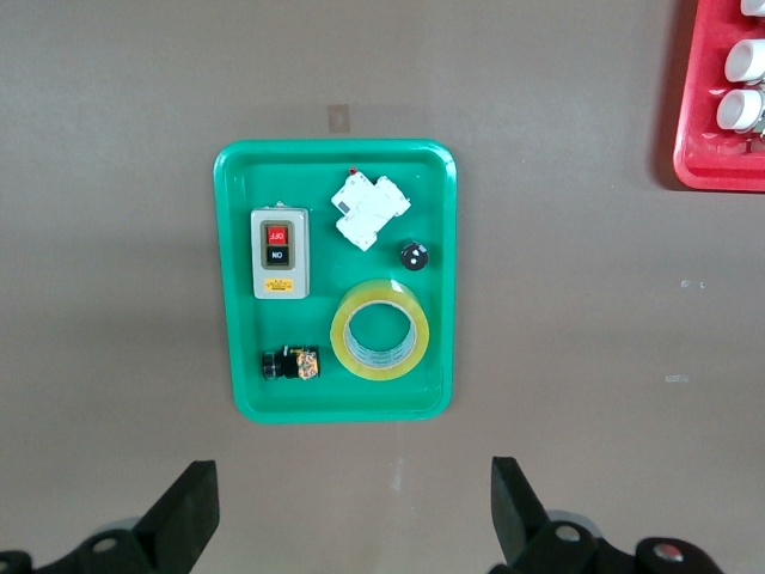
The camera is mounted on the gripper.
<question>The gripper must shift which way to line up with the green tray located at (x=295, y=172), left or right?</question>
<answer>The answer is left.</answer>
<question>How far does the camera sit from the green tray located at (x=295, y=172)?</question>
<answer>52.4 centimeters from the camera.</answer>
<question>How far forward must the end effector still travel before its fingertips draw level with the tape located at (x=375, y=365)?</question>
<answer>That'd be 37.1 centimeters.</answer>
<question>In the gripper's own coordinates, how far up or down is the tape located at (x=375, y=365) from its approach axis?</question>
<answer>It's 5.5 centimeters down.</answer>
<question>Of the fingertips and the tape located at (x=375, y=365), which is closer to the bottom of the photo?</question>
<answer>The fingertips are nearer the bottom of the photo than the tape located at (x=375, y=365).</answer>
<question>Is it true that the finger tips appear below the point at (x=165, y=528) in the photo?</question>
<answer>No.</answer>
